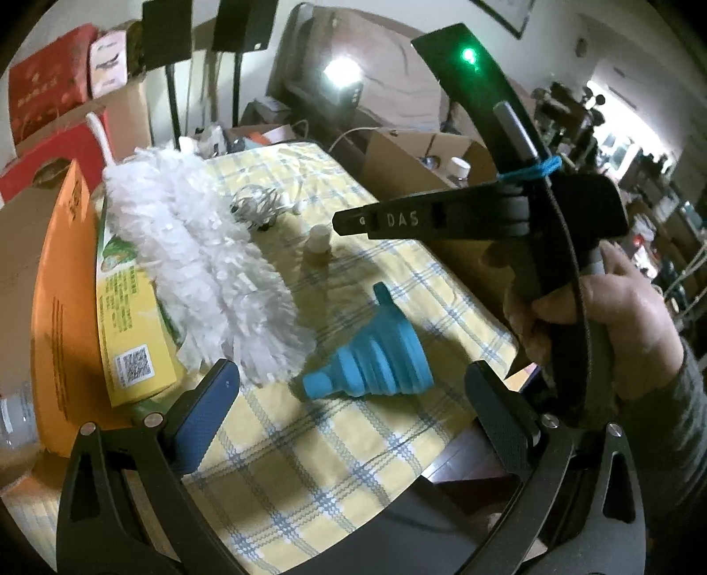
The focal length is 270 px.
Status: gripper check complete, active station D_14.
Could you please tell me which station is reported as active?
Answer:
D_14
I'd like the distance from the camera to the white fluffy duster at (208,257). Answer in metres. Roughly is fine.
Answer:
0.15m
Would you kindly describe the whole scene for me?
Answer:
A table with a checked cloth holds a blue funnel, a fluffy white item and several boxes. A hand on the right grips a black device marked DAS, and the dark jaws of a gripper show at the bottom. The room behind is cluttered, with a bright light near some cushioned seating.
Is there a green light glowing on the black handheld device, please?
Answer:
Yes, there is.
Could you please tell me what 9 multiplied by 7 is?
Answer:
Nine multiplied by seven is 63.
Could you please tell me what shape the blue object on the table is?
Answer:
It is roughly cone-shaped, with stepped rings and a narrow spout at one end.
